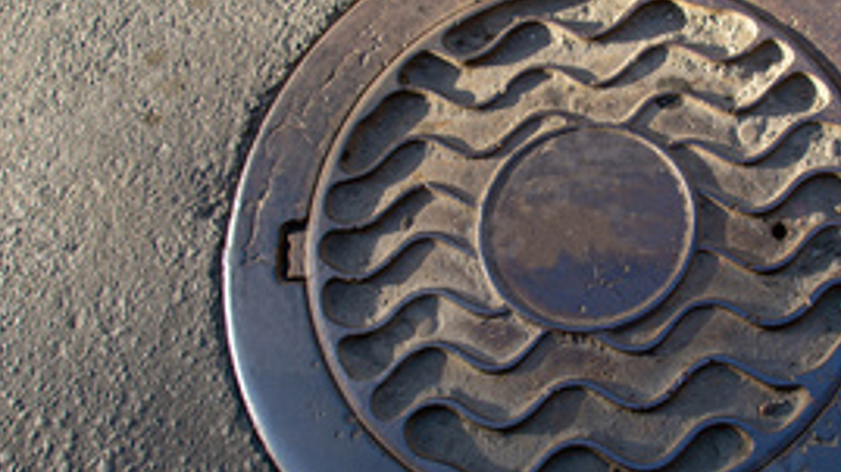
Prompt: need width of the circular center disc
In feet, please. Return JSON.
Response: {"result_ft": 0.7}

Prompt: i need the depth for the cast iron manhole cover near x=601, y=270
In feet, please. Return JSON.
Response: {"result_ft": 4.4}

